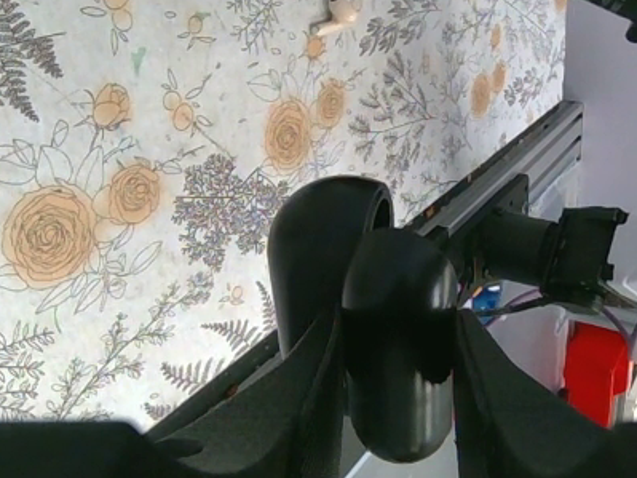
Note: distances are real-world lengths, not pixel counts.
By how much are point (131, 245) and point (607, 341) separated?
844 mm

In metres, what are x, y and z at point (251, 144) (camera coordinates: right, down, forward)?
(-0.033, -0.049, 0.366)

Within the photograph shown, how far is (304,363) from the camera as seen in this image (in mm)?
109

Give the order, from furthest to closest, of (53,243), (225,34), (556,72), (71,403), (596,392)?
(596,392) → (556,72) → (225,34) → (71,403) → (53,243)

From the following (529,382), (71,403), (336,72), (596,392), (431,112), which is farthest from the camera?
(596,392)

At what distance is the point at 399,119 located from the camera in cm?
48.3

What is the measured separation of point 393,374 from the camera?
13.9cm

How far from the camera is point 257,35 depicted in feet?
1.164

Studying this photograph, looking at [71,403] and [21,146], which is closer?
[21,146]

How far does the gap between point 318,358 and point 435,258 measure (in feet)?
0.117

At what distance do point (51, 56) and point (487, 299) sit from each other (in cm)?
51.3

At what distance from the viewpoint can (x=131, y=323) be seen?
326 millimetres

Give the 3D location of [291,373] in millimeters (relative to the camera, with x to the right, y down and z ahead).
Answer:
(-4, 20, 105)

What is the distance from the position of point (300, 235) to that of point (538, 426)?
0.258 ft

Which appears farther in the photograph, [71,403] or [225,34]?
[225,34]

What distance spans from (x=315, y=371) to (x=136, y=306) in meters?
0.235

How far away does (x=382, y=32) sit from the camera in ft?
1.460

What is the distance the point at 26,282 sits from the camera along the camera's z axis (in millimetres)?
280

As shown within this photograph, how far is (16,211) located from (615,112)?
745 mm

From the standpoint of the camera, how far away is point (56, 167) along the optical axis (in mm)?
281

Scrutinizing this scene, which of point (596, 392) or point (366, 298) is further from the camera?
point (596, 392)

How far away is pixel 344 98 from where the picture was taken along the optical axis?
424mm

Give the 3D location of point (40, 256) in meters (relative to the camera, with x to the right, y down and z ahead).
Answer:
(-0.106, 0.007, 0.283)
